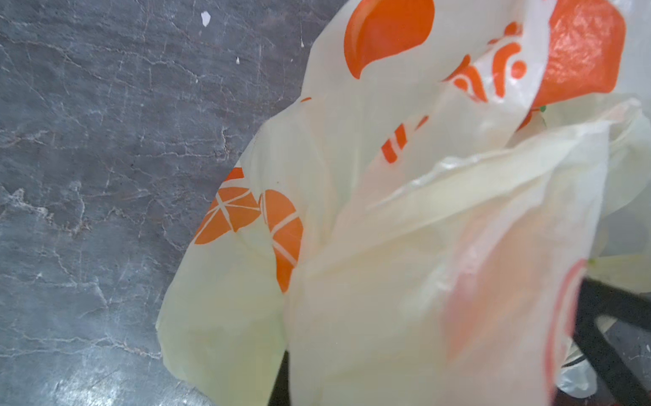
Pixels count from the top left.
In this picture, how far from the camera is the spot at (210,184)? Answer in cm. About 18cm
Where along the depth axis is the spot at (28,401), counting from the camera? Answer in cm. About 14cm
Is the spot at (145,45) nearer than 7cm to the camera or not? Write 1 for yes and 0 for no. 0
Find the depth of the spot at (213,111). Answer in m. About 0.19m
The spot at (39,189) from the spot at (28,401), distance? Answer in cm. About 10cm
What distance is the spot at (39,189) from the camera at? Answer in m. About 0.15m
